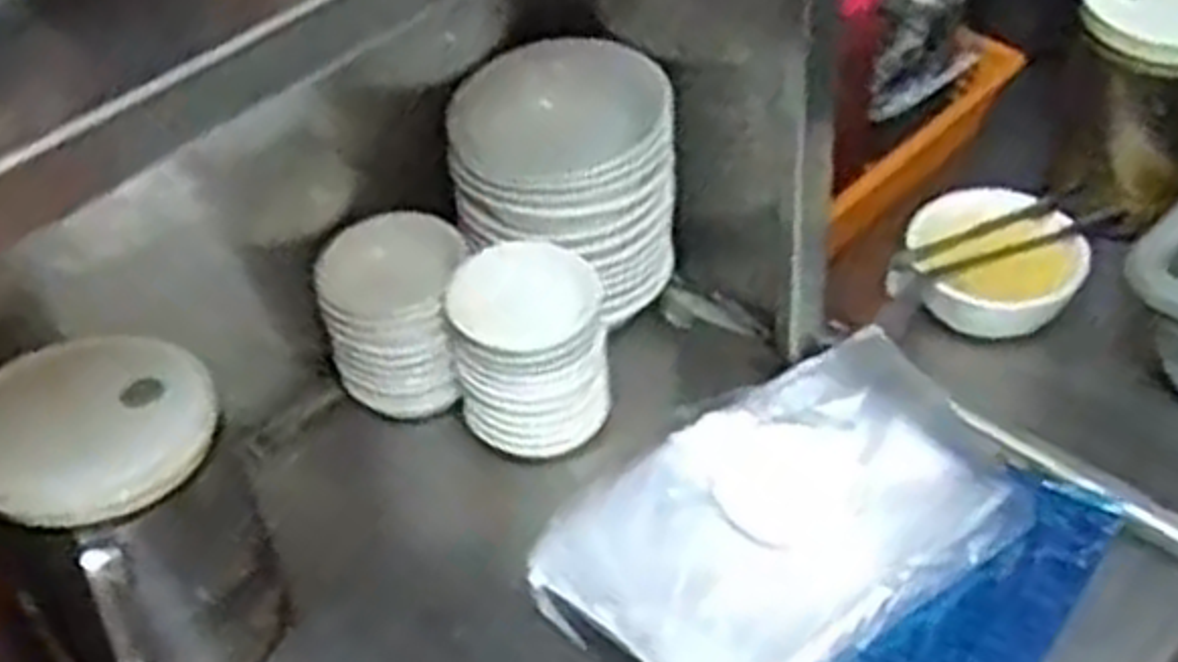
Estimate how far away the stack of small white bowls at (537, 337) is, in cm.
73.0
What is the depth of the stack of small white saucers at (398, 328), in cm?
75.4
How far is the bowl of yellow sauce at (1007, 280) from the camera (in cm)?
81.4
